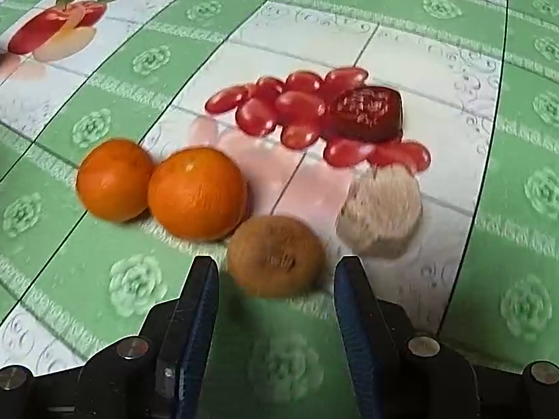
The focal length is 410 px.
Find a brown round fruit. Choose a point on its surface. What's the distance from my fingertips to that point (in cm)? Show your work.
Where the fingertips would meet: pixel (272, 279), depth ≈ 12.9 cm
Brown round fruit: pixel (275, 256), depth ≈ 11.3 cm
Ahead = object depth - fingertip depth = 11.3 - 12.9 = -1.6 cm
Right of the fingertips ≈ 0.0 cm
Down from the fingertips ≈ -1.1 cm
Total distance = √(ahead² + right² + down²) = √((-1.6)² + 0.0² + (-1.1)²) = 1.9 cm
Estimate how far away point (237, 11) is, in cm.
22.6
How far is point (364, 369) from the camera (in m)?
0.07
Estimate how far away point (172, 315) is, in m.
0.09
